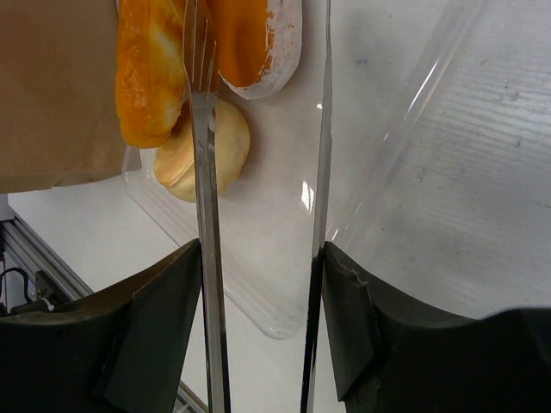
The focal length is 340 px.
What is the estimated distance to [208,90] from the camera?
0.493ft

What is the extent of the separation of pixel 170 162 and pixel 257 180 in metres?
0.07

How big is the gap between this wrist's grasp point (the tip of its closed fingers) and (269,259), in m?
0.12

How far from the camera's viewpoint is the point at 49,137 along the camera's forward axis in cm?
29.6

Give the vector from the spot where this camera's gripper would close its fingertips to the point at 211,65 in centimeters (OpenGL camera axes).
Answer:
(-2.3, 8.4, -0.5)

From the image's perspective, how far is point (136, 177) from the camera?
0.37 meters

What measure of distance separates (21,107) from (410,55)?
11.82 inches

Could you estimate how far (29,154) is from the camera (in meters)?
0.28

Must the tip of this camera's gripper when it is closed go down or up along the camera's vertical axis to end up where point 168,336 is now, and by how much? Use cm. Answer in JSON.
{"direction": "down", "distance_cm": 2.2}

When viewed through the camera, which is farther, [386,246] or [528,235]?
[386,246]

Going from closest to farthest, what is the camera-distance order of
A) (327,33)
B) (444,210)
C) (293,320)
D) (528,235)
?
1. (528,235)
2. (444,210)
3. (327,33)
4. (293,320)

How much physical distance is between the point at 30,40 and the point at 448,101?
1.069ft

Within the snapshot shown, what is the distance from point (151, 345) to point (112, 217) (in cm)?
37.1

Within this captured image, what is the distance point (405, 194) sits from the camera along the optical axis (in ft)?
0.64

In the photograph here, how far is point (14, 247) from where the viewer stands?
696 mm

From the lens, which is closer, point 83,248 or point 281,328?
point 281,328

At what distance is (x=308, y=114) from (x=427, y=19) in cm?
8.5

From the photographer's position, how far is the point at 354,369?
8.7 cm

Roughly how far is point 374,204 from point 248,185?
104 millimetres

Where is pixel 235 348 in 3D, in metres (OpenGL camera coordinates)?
(-0.037, -0.125, -0.306)

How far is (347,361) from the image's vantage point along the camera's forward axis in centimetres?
9.6

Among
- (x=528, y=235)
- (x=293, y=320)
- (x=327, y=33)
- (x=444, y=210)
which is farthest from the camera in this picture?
(x=293, y=320)

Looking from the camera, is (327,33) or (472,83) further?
(327,33)

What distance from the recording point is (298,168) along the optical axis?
0.783ft

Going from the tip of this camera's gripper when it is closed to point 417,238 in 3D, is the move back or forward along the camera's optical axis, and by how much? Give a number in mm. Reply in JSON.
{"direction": "forward", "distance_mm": 46}

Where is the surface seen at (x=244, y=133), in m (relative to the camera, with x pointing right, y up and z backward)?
(-0.021, 0.054, -0.235)

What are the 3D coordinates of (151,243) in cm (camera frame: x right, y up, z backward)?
(-13.7, -3.5, -37.0)
